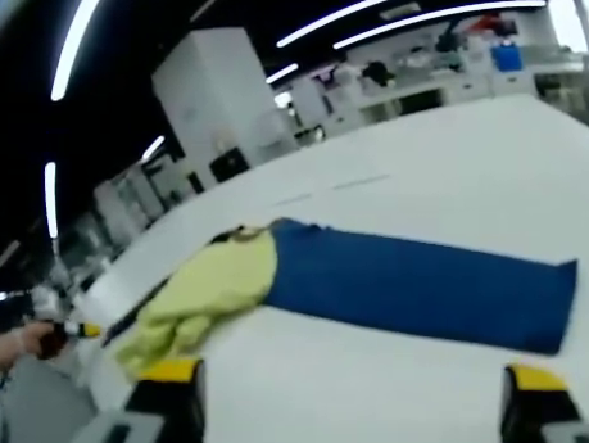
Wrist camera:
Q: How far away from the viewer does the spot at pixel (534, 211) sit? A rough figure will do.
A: I'd say 20 centimeters.
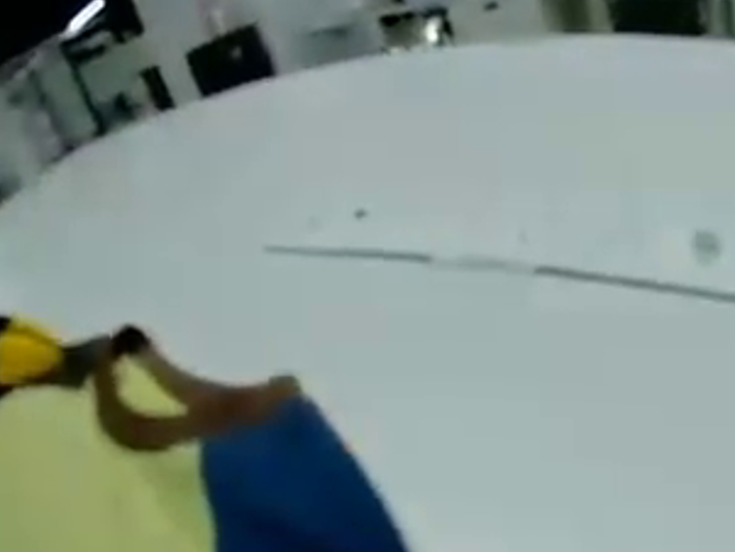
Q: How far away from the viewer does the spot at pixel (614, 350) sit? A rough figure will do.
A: I'd say 18 centimeters.
